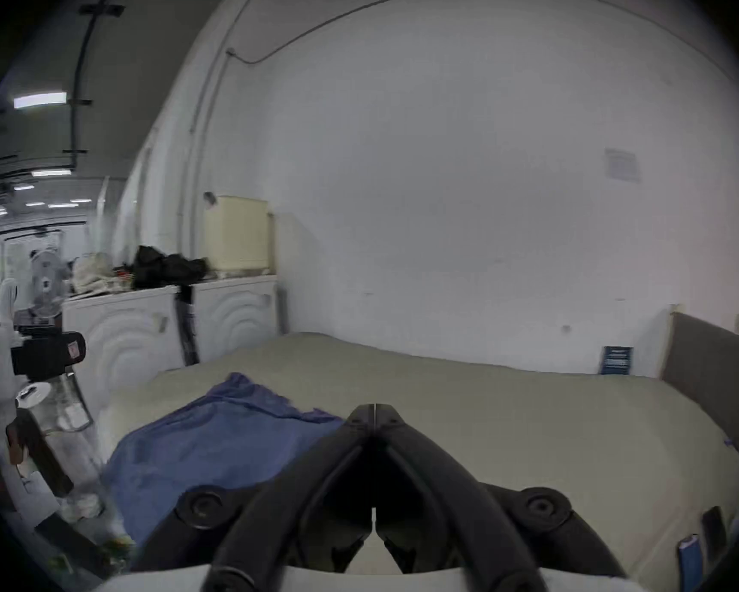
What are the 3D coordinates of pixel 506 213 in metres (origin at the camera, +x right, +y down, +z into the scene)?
(0.595, -0.365, 0.918)

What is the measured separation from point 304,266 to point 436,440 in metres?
1.240

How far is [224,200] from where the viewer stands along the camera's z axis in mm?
1189

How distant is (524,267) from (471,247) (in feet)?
0.836

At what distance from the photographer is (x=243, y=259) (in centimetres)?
136.0

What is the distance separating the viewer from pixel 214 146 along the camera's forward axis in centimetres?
161.4

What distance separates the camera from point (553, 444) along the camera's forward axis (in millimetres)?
411

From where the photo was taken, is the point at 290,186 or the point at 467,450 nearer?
the point at 467,450

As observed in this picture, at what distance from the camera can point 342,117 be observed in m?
1.220

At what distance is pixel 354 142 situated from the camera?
3.961ft

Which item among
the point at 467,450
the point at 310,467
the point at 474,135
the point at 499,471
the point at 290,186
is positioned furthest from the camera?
the point at 290,186

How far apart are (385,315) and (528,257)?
745 mm

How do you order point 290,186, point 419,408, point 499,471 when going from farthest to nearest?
point 290,186
point 419,408
point 499,471

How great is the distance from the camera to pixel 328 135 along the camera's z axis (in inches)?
50.40

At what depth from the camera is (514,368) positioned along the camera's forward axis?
36.21 inches

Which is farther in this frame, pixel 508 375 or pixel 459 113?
pixel 459 113

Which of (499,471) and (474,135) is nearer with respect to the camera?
(499,471)

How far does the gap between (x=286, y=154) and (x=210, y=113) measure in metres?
1.080

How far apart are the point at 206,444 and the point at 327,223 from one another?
4.005 ft

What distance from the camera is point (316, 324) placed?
1483 millimetres

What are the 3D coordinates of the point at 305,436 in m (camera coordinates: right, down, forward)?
(-0.156, 0.336, 0.509)

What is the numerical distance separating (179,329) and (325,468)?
4.077 feet

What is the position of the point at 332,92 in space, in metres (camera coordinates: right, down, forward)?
(-0.253, -1.330, 1.225)
